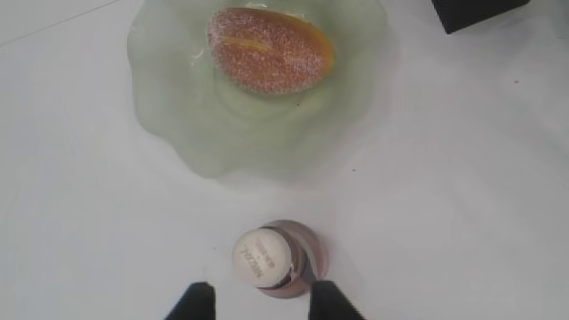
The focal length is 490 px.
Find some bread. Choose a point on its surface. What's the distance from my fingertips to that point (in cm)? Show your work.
Where the fingertips would meet: at (260, 317), depth ~ 12.0 cm
Bread: at (272, 53), depth ~ 39.1 cm
Forward = object depth - fingertip depth = 39.1 - 12.0 = 27.1 cm
Right of the fingertips ~ 1.4 cm
Down from the fingertips ~ -14.0 cm
Total distance = sqrt(forward**2 + right**2 + down**2) = sqrt(27.1**2 + 1.4**2 + (-14.0)**2) = 30.5 cm
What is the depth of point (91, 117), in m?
0.49
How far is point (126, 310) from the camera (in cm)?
45.0
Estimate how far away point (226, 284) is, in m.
0.43
